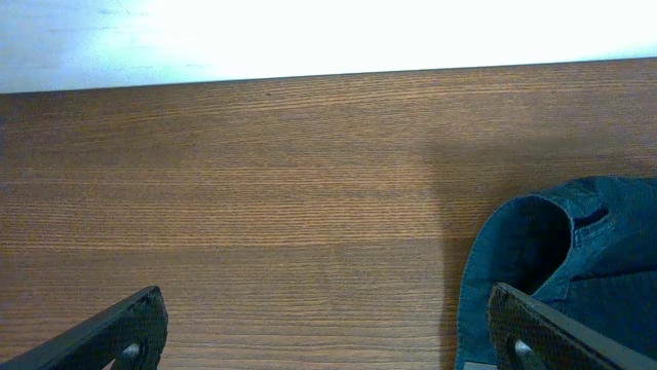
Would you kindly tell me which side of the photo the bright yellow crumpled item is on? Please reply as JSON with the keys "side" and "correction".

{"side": "right", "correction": "The crumpled item is dark blue, not bright yellow."}

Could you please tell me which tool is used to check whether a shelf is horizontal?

A spirit level

Could you work out the distance between the spot at pixel (394, 249) and the spot at pixel (389, 249), in cm?

approximately 0.4 centimeters

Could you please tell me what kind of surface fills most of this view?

A brown wood-grain surface

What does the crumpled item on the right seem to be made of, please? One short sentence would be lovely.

It seems to be made of woven fabric.

Quick check: how far is the spot at pixel (242, 131) from the spot at pixel (597, 190), in cm?

approximately 27.0 centimeters

For the log: distance between the spot at pixel (471, 241) and the white wall seen at (307, 37), in cm?

approximately 20.2 centimeters

